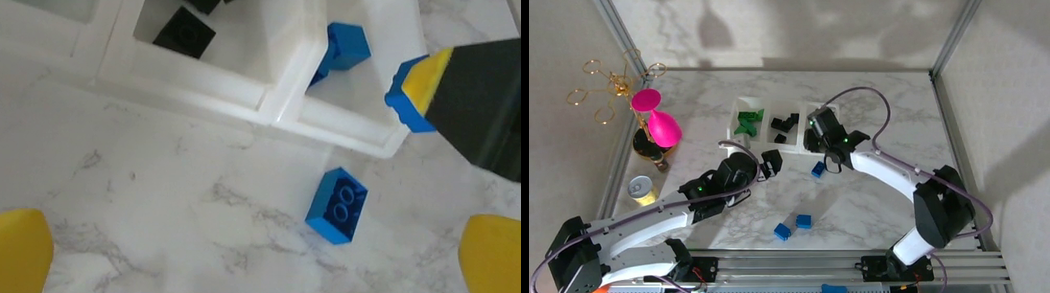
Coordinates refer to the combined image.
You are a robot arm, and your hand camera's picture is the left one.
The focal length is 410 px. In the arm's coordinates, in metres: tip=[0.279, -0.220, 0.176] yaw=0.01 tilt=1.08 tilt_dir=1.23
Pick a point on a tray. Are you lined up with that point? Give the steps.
Tray: pixel (180, 92)
Spot straight below the gripper: (92, 273)
Offset right in the image ≈ 0.028 m
Offset up in the image ≈ 0.106 m
Image right, in the arm's axes = (cos(yaw), sin(yaw)) = (cos(0.01), sin(0.01)) = (1.000, 0.010)
Image up, in the arm's axes = (-sin(yaw), cos(yaw)) = (-0.010, 1.000)
Move = offset right * image right + offset up * image up = 0.028 * (1.000, 0.010) + 0.106 * (-0.010, 1.000) = (0.027, 0.106) m
New position = tip + move = (0.279, -0.220) + (0.027, 0.106) = (0.306, -0.114) m
Distance to move = sqrt(0.027^2 + 0.106^2) = 0.109 m
Lined up (within 0.02 m)? 0.109 >= 0.02, so no
